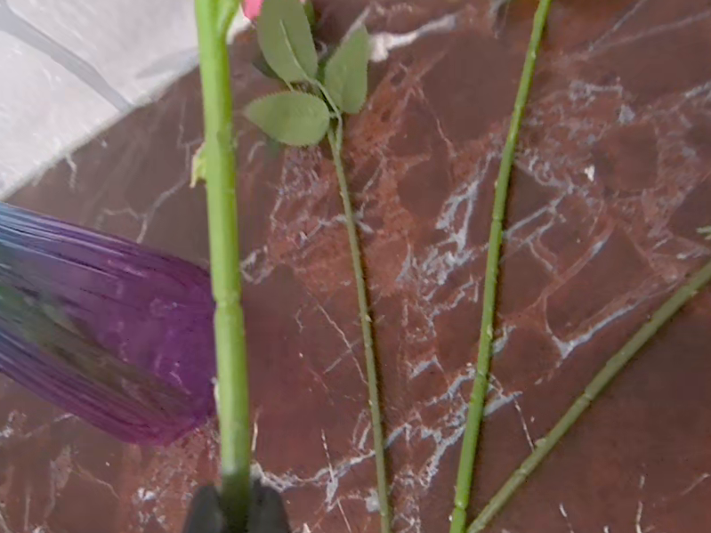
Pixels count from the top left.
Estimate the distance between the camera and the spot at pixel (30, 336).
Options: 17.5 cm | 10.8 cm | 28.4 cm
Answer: 28.4 cm
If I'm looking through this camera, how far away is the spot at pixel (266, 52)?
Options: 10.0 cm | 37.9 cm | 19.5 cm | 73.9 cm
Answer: 37.9 cm
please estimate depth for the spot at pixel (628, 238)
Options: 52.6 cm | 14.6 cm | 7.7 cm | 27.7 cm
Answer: 27.7 cm
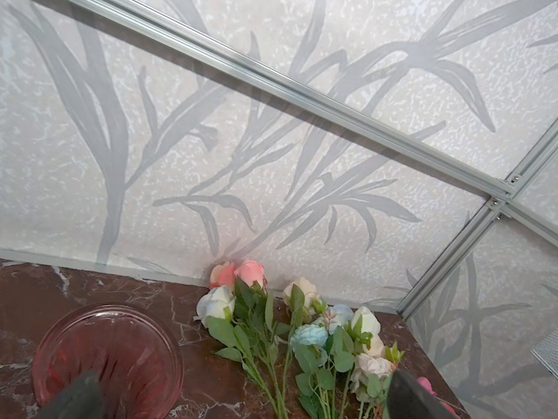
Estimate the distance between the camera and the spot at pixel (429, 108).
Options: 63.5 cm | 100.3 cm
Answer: 63.5 cm
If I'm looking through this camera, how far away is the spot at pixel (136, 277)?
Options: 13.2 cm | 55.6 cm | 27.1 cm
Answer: 55.6 cm
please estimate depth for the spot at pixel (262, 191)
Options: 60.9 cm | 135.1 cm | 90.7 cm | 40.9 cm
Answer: 60.9 cm
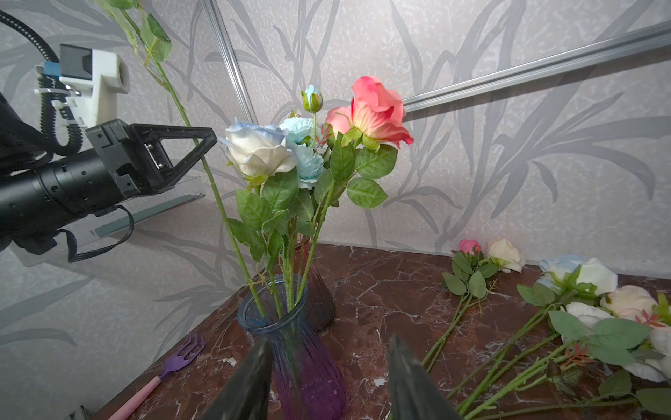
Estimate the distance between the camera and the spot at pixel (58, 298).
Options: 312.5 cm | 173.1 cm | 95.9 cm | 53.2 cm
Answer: 53.2 cm
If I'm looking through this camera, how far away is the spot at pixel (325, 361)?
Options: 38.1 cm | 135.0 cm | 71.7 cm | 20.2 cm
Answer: 38.1 cm
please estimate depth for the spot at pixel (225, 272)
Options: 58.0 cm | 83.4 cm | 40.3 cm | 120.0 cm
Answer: 83.4 cm
